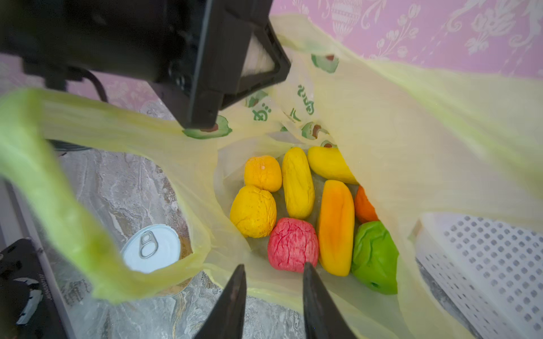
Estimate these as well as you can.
The distance separating the pink fruit from the fingertips is 0.143 m.
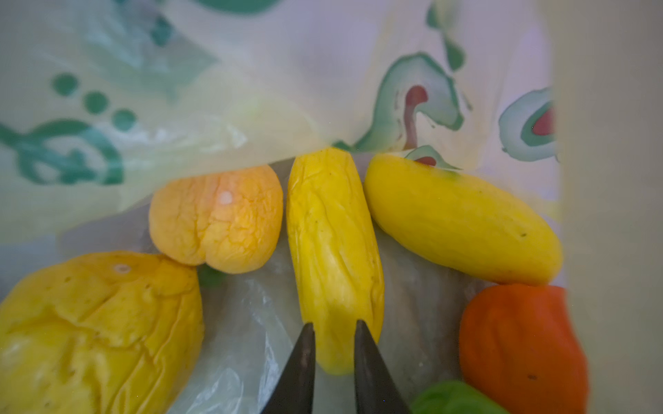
The distance separating the long yellow fruit from the fingertips is 0.037 m.
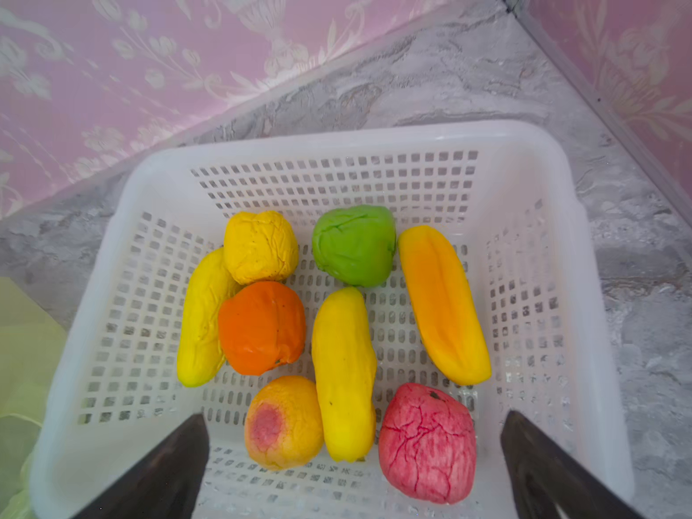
The distance separating the white perforated plastic basket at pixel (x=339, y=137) from the fingertips is 0.193 m.
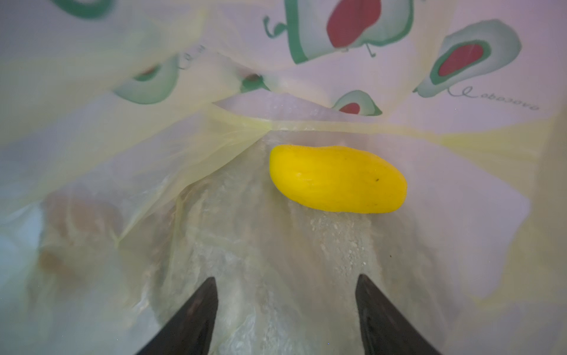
The distance separating the long glossy yellow toy fruit from the fingertips is 0.100 m.
